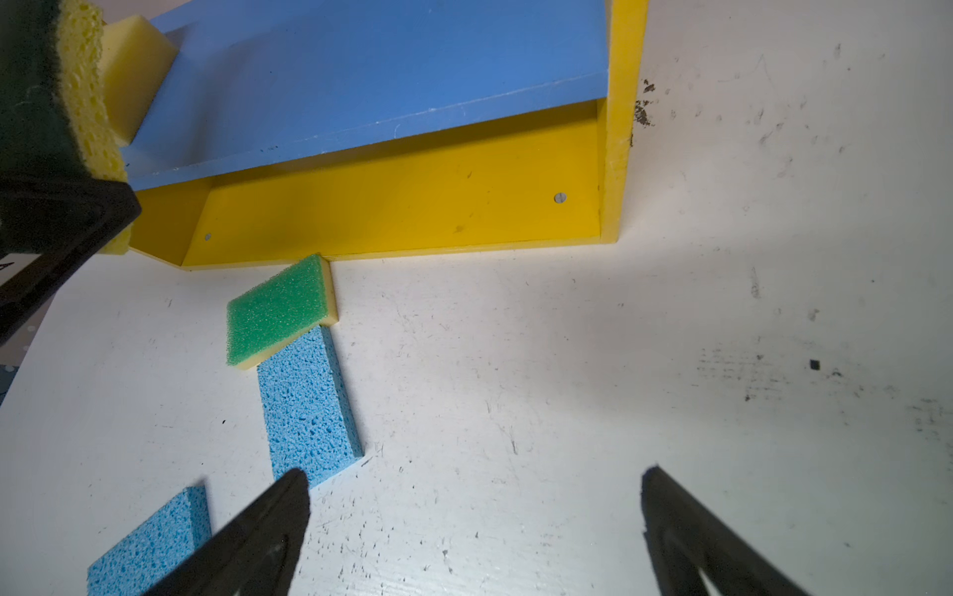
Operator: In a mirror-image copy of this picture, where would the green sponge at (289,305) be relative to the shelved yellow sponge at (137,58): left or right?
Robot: left
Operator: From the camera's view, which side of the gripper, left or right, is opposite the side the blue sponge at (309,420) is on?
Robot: right
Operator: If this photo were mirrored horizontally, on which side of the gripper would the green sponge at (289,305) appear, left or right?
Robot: right
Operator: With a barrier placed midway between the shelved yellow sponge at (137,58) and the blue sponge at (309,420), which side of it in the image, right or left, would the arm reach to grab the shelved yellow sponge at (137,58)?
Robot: left
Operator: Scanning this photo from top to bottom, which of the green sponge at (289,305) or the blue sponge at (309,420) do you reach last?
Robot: the blue sponge
